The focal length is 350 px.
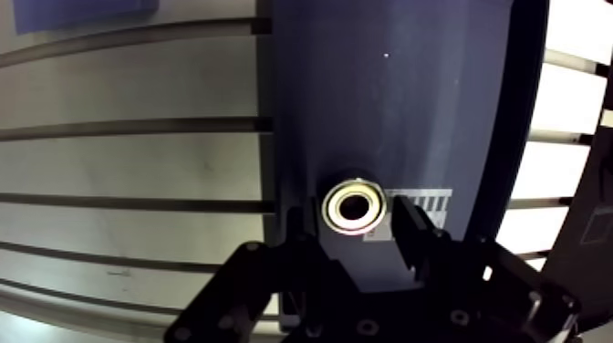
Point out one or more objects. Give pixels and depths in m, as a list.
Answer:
- bearing (354, 204): 0.180 m

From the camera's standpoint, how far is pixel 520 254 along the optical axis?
0.22 meters

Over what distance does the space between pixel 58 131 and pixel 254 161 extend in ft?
0.41

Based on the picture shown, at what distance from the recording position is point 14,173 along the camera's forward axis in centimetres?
18.9

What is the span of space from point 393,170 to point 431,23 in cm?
7.9

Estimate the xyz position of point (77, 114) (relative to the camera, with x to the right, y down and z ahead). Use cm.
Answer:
(-12.4, -3.5, 17.1)

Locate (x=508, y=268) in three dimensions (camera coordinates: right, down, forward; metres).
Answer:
(0.079, 0.034, 0.107)

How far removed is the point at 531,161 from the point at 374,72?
0.12 meters

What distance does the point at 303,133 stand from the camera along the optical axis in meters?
0.17

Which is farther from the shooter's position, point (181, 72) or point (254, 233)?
point (254, 233)

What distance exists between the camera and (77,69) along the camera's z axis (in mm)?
159

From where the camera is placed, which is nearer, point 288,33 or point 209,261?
point 288,33

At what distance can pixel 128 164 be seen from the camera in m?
0.19

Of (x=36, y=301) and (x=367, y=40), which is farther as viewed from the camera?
(x=36, y=301)

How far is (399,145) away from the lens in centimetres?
17.4

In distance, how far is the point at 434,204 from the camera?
7.53 inches

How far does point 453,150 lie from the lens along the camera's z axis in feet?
0.58
